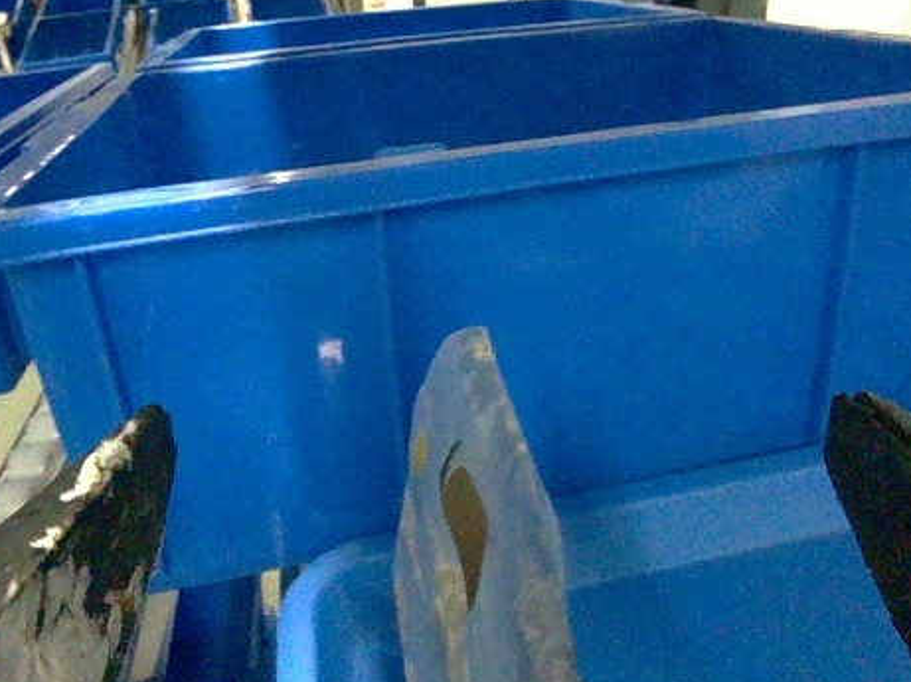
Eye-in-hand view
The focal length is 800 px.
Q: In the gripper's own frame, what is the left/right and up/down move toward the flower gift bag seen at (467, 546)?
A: 0.2 centimeters to the left and 8.3 centimeters down.
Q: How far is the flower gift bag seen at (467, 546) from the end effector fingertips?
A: 9.5 centimeters.
